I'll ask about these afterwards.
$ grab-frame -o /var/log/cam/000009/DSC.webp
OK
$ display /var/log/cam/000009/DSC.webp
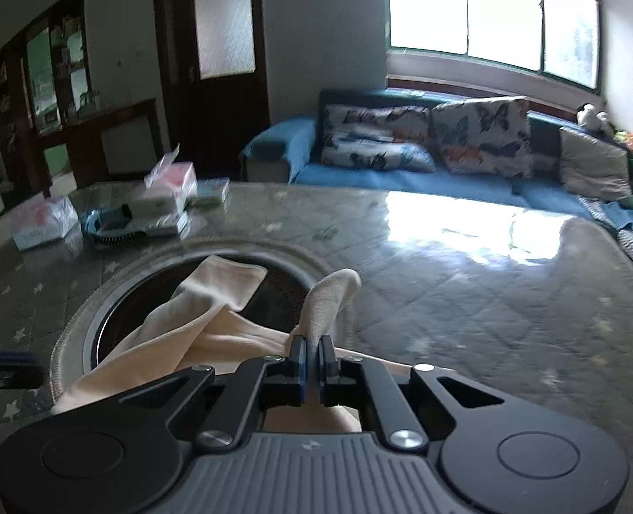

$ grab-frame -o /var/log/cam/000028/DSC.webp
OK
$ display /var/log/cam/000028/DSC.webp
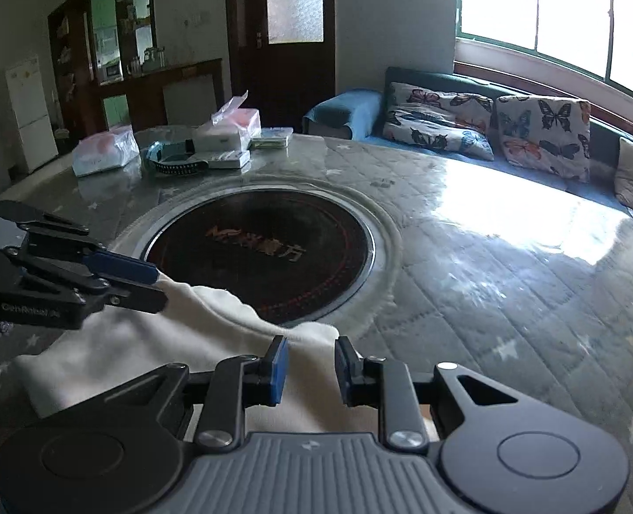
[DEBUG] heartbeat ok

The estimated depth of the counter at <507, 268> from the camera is 0.9 ft.
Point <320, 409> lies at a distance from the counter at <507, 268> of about 0.8 ft.
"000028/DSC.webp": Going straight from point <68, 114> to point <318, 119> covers 12.9 ft.
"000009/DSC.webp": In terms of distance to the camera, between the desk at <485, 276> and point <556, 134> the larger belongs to point <556, 134>.
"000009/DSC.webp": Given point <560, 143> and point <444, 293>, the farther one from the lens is point <560, 143>.
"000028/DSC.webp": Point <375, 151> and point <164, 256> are 1.3 ft apart.
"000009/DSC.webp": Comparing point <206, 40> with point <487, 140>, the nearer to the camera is point <487, 140>.
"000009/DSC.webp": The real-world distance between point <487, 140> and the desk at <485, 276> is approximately 5.3 ft.
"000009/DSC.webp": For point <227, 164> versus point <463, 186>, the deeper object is point <227, 164>.
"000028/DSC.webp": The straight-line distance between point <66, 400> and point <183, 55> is 9.4 ft.
